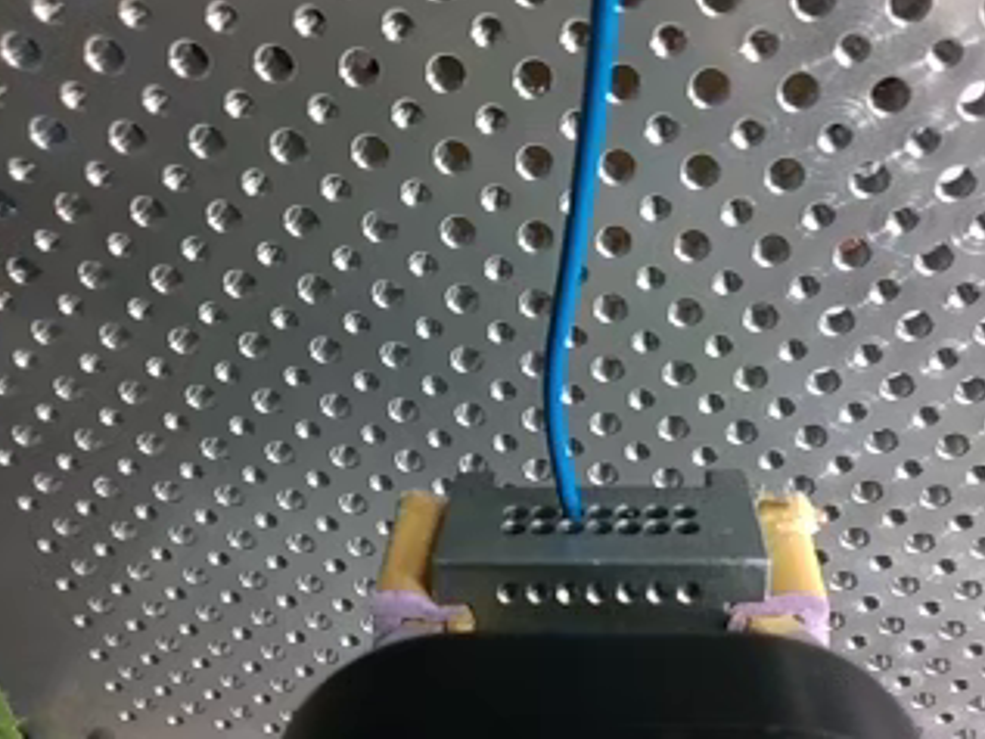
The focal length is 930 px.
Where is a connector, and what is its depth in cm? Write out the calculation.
Position in the image: (588, 569)
Edges: (430, 552), (765, 552)
Apparent size = 765 - 430 = 335 px
Physical size ≈ 3.9 cm
Distance from the camera = focal length · physical size / apparent size = 930 · 3.9 / 335 = 10.8 cm
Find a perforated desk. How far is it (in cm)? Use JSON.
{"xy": [936, 305], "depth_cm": 24.1}
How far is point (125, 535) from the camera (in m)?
0.316
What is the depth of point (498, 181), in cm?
22.8
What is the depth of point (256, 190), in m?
0.235
